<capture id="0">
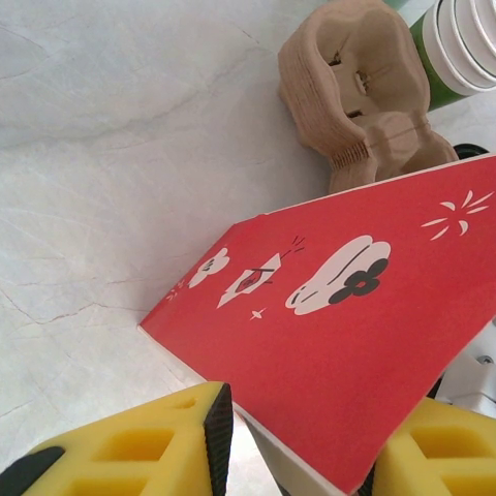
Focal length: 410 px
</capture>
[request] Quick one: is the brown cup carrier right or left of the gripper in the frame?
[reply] Right.
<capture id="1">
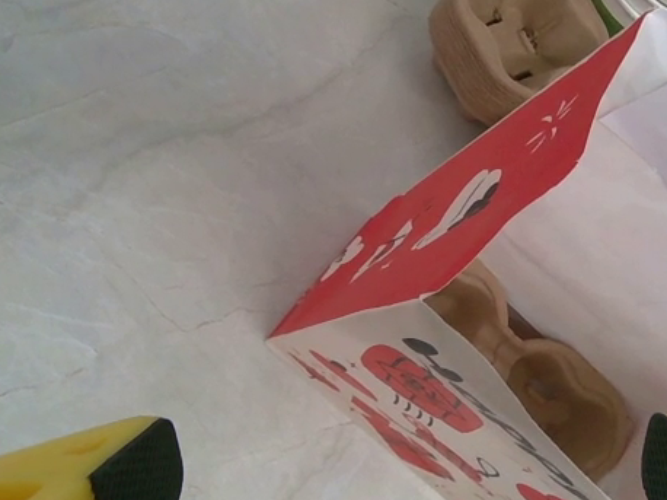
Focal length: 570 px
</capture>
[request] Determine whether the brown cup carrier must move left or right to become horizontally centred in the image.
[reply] Left.
